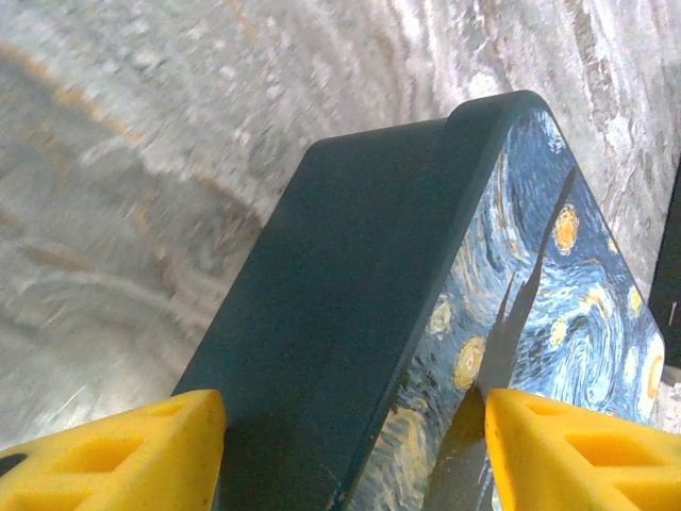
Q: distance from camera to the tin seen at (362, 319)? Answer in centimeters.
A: 8.2
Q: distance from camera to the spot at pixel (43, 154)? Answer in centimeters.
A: 9.6
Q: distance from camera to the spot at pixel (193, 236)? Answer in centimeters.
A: 12.0
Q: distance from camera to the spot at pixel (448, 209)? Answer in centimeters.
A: 8.1
